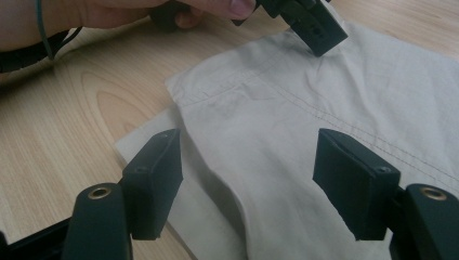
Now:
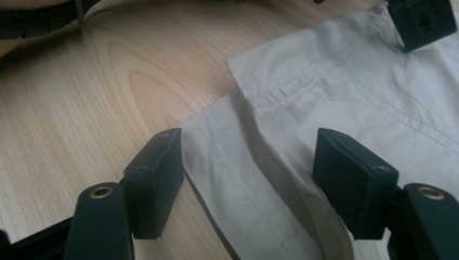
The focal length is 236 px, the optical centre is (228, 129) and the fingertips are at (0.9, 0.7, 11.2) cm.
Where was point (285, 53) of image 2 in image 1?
[210, 68]
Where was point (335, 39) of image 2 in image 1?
[256, 54]
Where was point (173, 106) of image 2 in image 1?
[131, 115]
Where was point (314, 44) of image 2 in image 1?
[238, 60]
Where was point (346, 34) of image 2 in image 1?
[267, 49]
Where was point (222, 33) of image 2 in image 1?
[173, 56]
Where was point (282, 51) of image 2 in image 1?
[206, 67]
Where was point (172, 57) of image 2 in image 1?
[132, 79]
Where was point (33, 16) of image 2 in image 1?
[8, 56]
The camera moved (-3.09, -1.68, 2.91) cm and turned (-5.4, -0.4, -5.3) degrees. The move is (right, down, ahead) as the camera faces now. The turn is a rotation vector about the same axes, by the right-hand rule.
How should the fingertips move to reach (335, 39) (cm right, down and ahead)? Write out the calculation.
In image 1: (256, 54)
Lens distortion: small
With the camera's turn undone = (256, 54) rotated by (5.4, 0.4, 5.3) degrees = (267, 32)
Disparity in x = 267 - 335 = -68 px
Pixels from centre = 267 - 228 = 39 px
Depth = (focal length * move right - pixels from centre * move ahead) / disparity = (236 * (-3.09) - 39 * 2.91) / (-68) = (-729.24 - 113.49) / (-68) = -842.73 / (-68) = 12.4 cm
Right of the camera = (x - centre x) * depth / focal length = (335 - 228) * 12.4 / 236 = 5.6 cm
Down from the camera = (y - centre y) * depth / focal length = (39 - 129) * 12.4 / 236 = -4.7 cm
From the fingertips = (right, down, depth) - fingertips = (5.6, -4.7, 12.4) - (0.9, 0.7, 11.2) = (4.7, -5.4, 1.2) cm
Between the fingers? no
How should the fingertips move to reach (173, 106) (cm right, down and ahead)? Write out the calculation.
In image 1: (131, 115)
Lens distortion: small
With the camera's turn undone = (131, 115) rotated by (5.4, 0.4, 5.3) degrees = (135, 84)
Disparity in x = 135 - 173 = -38 px
Pixels from centre = 135 - 228 = -93 px
Depth = (focal length * move right - pixels from centre * move ahead) / disparity = (236 * (-3.09) - (-93) * 2.91) / (-38) = (-729.24 - (-270.63)) / (-38) = -458.61 / (-38) = 12.1 cm
Right of the camera = (x - centre x) * depth / focal length = (173 - 228) * 12.1 / 236 = -2.8 cm
Down from the camera = (y - centre y) * depth / focal length = (106 - 129) * 12.1 / 236 = -1.2 cm
From the fingertips = (right, down, depth) - fingertips = (-2.8, -1.2, 12.1) - (0.9, 0.7, 11.2) = (-3.7, -1.9, 0.9) cm
Between the fingers? maybe
